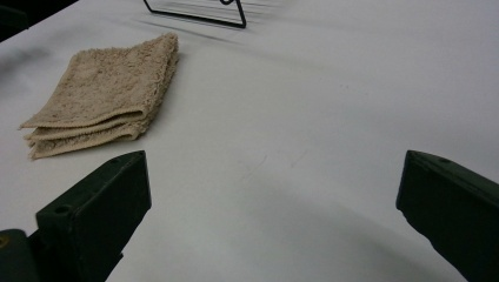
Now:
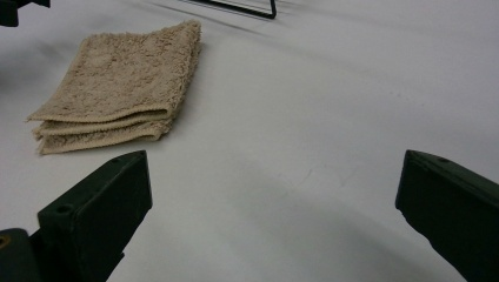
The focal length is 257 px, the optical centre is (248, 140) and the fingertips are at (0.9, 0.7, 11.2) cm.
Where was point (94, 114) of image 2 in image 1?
[80, 119]
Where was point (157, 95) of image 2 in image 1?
[134, 99]
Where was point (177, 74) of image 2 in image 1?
[152, 80]
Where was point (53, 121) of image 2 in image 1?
[43, 128]
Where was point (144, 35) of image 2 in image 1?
[127, 49]
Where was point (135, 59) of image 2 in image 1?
[119, 70]
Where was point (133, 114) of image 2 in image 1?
[113, 117]
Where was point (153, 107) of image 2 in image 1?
[130, 109]
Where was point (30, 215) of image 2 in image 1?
[26, 217]
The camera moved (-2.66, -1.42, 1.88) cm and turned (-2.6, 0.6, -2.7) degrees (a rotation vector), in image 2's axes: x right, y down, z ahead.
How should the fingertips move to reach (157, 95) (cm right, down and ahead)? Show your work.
In image 1: (134, 99)
Lens distortion: small
Corrected for the turn = (134, 99) rotated by (2.6, -0.6, 2.7) degrees = (132, 81)
Disparity in x = 132 - 157 = -25 px
Pixels from centre = 132 - 248 = -116 px
Depth = (focal length · move right - pixels from centre · move ahead) / disparity = (257 · (-2.66) - (-116) · 1.88) / (-25) = (-683.62 - (-218.08)) / (-25) = -465.54 / (-25) = 18.6 cm
Right of the camera = (x - centre x) · depth / focal length = (157 - 248) · 18.6 / 257 = -6.6 cm
Down from the camera = (y - centre y) · depth / focal length = (95 - 140) · 18.6 / 257 = -3.3 cm
Offset = (right, down, depth) - fingertips = (-6.6, -3.3, 18.6) - (0.9, 0.7, 11.2) = (-7.5, -4.0, 7.4) cm
If I closed now, would that point be between the fingertips? no
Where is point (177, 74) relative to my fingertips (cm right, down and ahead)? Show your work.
In image 1: (152, 80)
Lens distortion: small
Corrected for the turn = (152, 80) rotated by (2.6, -0.6, 2.7) degrees = (151, 63)
Disparity in x = 151 - 177 = -26 px
Pixels from centre = 151 - 248 = -97 px
Depth = (focal length · move right - pixels from centre · move ahead) / disparity = (257 · (-2.66) - (-97) · 1.88) / (-26) = (-683.62 - (-182.36)) / (-26) = -501.26 / (-26) = 19.3 cm
Right of the camera = (x - centre x) · depth / focal length = (177 - 248) · 19.3 / 257 = -5.3 cm
Down from the camera = (y - centre y) · depth / focal length = (74 - 140) · 19.3 / 257 = -5.0 cm
Offset = (right, down, depth) - fingertips = (-5.3, -5.0, 19.3) - (0.9, 0.7, 11.2) = (-6.2, -5.7, 8.1) cm
If I closed now, would that point be between the fingertips? no
